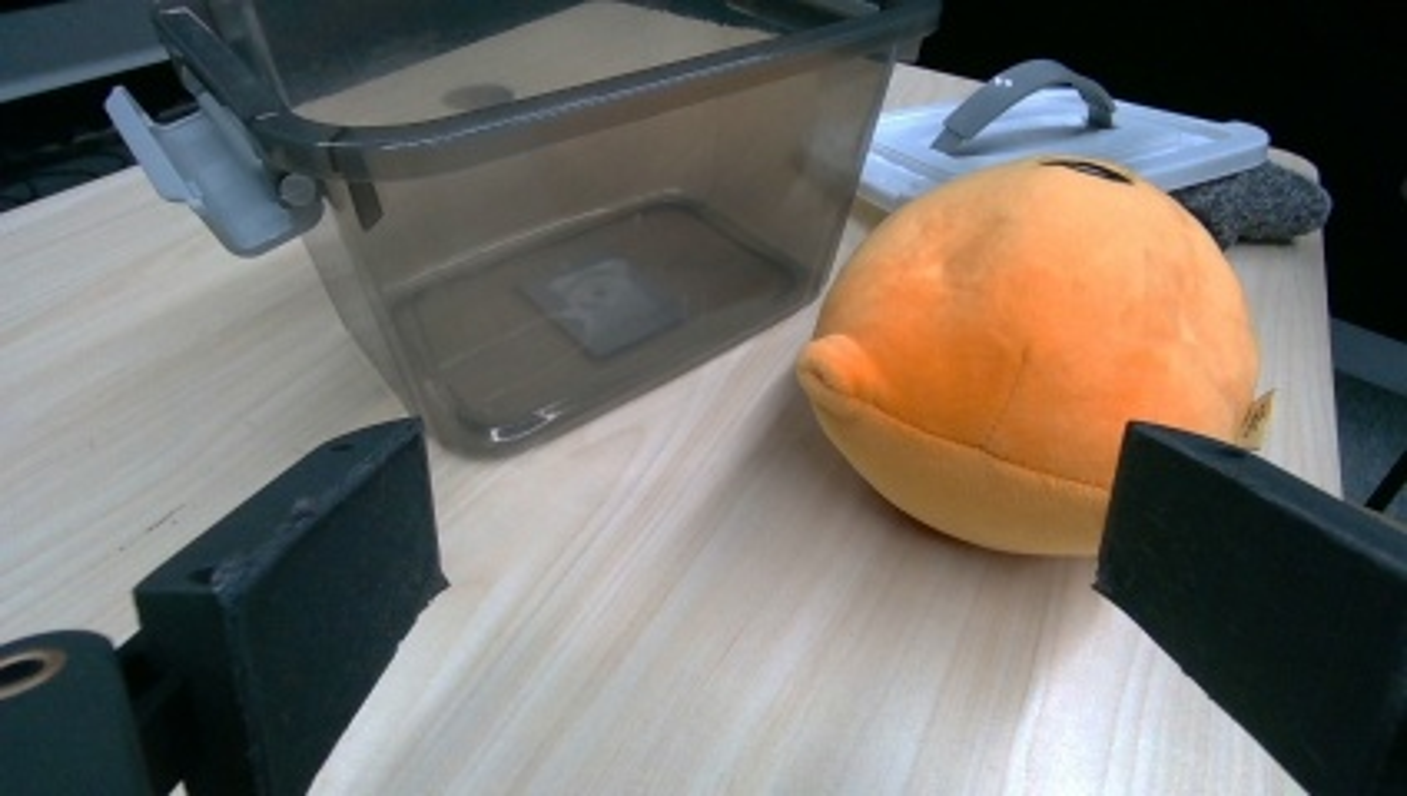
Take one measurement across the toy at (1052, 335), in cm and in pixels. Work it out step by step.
Physical size ≈ 12.3 cm
Edge pixels: (871, 480), (1196, 222)
Size in the image = √((1196 − 871)² + (480 − 222)²) = 415 px
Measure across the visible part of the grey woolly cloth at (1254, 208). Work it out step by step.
Physical size ≈ 3.8 cm
Edge pixels: (1243, 173), (1264, 240)
Size in the image = √((1264 − 1243)² + (240 − 173)²) = 70 px
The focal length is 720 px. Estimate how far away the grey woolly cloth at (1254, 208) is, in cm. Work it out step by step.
Distance = focal length × physical size / size in the image = 720 × 3.8 / 70 = 39.1 cm
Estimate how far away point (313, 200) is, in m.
0.185
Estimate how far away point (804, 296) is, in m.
0.325
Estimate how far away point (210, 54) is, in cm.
19.7
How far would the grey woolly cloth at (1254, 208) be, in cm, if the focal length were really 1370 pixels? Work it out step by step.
Distance = focal length × physical size / size in the image = 1370 × 3.8 / 70 = 74.4 cm
